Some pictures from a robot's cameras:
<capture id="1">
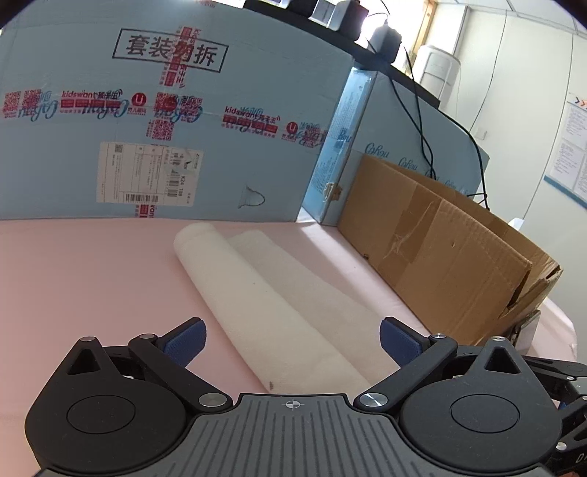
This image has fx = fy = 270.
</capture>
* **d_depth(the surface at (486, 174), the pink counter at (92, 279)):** 1.43 metres
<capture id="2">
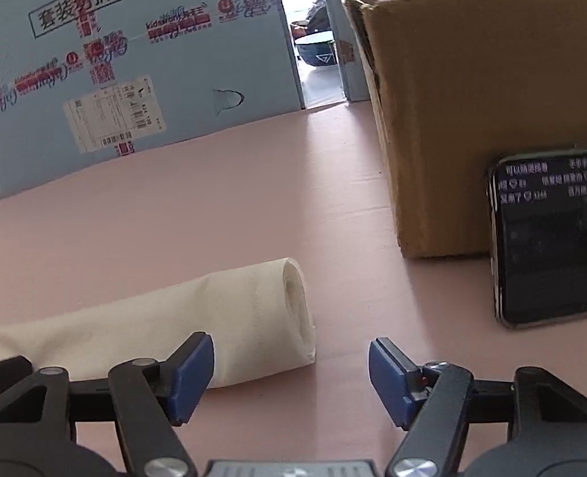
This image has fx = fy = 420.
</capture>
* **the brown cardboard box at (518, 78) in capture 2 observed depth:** 0.14 metres
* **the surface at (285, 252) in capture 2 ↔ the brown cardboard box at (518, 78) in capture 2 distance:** 0.16 metres
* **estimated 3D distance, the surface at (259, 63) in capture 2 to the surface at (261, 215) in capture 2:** 0.24 metres
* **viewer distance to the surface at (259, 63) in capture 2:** 0.45 metres
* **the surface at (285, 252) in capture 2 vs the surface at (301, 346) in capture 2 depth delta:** 0.09 metres
